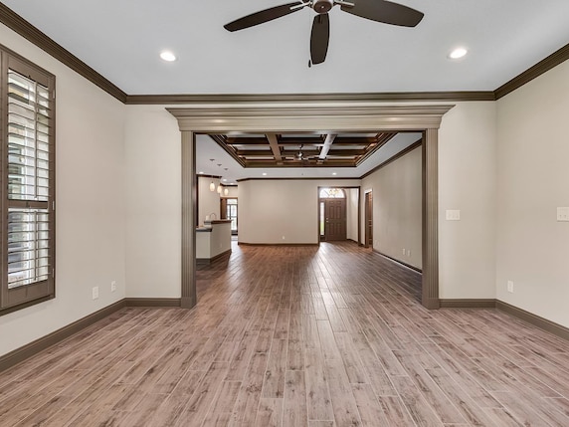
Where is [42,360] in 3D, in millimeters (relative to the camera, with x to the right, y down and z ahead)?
(-2015, 1226, 2322)

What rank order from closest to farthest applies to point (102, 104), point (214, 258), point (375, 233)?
point (102, 104), point (214, 258), point (375, 233)

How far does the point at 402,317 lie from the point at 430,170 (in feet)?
6.15

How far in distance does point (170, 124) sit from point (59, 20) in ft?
4.85

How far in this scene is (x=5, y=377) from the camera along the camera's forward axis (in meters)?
2.08

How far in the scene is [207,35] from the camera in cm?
245

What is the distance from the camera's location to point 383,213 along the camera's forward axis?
26.5 feet

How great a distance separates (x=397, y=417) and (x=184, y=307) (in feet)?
9.16

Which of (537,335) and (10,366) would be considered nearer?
(10,366)

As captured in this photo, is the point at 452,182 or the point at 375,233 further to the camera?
the point at 375,233

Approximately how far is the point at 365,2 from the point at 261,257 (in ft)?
22.8

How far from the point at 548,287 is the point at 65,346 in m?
4.76

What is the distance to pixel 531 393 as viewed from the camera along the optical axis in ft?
6.12

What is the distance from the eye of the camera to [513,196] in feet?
10.7

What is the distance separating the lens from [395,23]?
72.5 inches

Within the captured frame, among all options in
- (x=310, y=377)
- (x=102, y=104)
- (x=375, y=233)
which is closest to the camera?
(x=310, y=377)

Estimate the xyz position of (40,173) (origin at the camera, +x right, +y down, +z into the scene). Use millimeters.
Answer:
(-2165, -353, 2474)

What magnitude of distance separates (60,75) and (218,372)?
10.2 feet

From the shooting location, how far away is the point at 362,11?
5.78ft

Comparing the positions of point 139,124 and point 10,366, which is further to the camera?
point 139,124

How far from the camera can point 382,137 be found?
564cm

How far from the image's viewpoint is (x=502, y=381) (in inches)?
78.7

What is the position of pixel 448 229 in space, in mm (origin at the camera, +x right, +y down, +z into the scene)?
(2123, 206, 3588)
